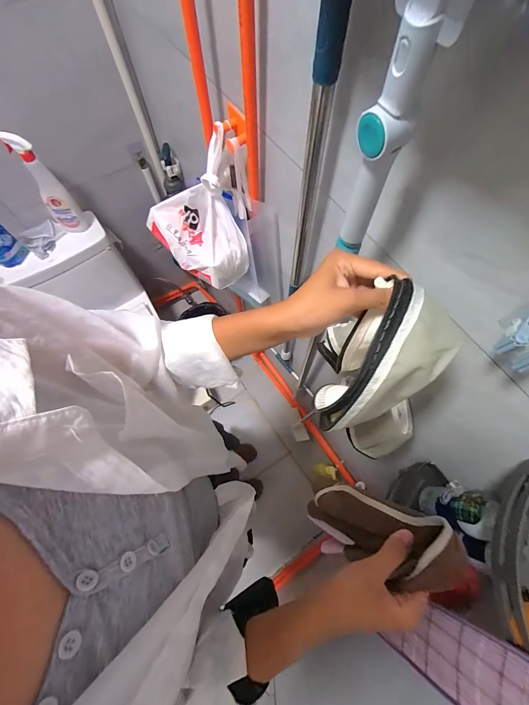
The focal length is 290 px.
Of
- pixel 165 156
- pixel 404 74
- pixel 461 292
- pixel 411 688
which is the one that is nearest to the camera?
pixel 404 74

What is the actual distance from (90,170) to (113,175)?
69 millimetres

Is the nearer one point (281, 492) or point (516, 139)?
point (516, 139)

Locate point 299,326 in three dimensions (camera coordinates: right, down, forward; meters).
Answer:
(0.036, -0.025, 0.292)

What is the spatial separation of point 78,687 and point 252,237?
689 mm

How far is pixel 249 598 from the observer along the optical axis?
35.1cm

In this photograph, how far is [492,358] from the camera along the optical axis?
36.2 cm

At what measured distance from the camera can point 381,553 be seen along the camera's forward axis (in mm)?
268

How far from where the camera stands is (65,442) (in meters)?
0.172

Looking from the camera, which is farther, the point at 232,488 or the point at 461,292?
the point at 232,488

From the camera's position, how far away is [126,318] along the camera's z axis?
0.368 metres

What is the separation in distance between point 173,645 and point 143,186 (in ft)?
4.279

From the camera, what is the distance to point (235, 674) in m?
0.265

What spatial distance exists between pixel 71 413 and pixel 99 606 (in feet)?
0.403

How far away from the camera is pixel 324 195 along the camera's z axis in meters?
0.457

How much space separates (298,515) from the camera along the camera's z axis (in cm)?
124.3

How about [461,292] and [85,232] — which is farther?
[85,232]

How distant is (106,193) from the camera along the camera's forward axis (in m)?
1.072

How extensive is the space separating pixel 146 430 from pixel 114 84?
104.8 cm

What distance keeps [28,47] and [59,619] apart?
1.081 m

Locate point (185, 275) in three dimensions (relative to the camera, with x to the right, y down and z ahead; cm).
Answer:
(-40.7, -38.9, 150.8)

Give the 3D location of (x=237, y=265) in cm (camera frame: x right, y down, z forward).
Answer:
(-6.1, -19.5, 67.2)

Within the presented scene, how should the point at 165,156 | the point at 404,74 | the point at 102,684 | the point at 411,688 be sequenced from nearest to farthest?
the point at 102,684
the point at 404,74
the point at 411,688
the point at 165,156
